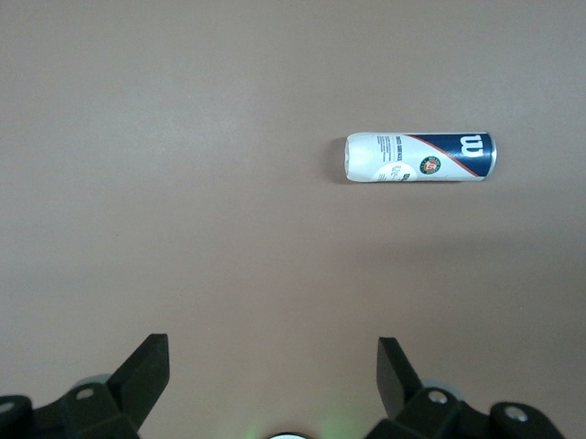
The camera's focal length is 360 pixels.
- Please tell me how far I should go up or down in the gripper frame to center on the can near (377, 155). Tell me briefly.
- Move the gripper 5.1in up.
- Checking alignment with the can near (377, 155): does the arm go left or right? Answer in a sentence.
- To grasp the can near (377, 155), the jaws have to slide right.
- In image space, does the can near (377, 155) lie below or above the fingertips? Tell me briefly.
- In the 2D image, the can near (377, 155) is above the fingertips.
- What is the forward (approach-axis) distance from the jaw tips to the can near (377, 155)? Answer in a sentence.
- The axial distance from the jaws to the can near (377, 155) is 14.3in.
